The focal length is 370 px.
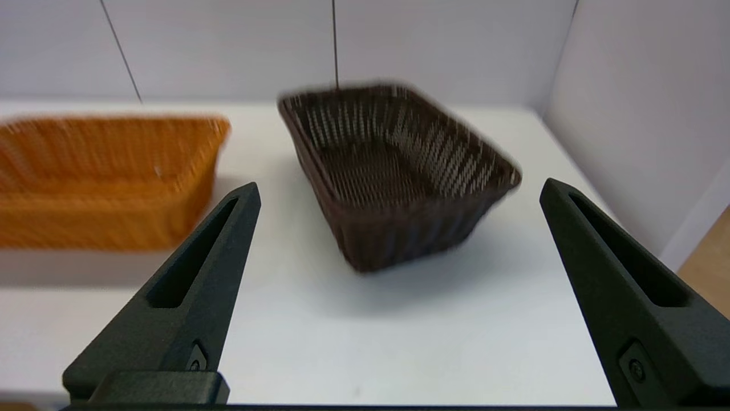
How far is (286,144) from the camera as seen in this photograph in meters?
0.578

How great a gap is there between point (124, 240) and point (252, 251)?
5.09 inches

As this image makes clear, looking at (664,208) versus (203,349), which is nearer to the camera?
(203,349)

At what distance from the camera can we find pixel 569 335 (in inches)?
11.76

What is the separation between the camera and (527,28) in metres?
0.616

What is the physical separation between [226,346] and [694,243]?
0.496 metres

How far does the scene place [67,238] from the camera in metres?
0.376

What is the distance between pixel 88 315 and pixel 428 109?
1.371 feet

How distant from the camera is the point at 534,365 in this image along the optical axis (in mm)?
279

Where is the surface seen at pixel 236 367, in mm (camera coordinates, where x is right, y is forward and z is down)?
(-99, 281, 123)

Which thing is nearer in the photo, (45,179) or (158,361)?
(158,361)

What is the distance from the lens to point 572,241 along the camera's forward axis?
0.104 m

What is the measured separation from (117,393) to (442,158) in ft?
1.369

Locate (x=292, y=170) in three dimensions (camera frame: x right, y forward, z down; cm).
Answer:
(-10.2, 51.4, -5.2)

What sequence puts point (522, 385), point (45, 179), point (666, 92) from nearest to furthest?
point (522, 385), point (666, 92), point (45, 179)

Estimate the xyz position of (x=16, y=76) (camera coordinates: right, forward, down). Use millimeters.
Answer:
(-689, 726, -258)

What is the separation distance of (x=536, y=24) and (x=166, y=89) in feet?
2.276

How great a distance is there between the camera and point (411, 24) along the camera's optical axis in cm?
62.1

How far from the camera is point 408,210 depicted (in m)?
0.300

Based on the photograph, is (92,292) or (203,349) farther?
(92,292)

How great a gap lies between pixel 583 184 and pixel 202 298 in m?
0.514

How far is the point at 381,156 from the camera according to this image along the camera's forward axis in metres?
0.527

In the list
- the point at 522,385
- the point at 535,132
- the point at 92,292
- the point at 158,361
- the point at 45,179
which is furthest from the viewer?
the point at 535,132
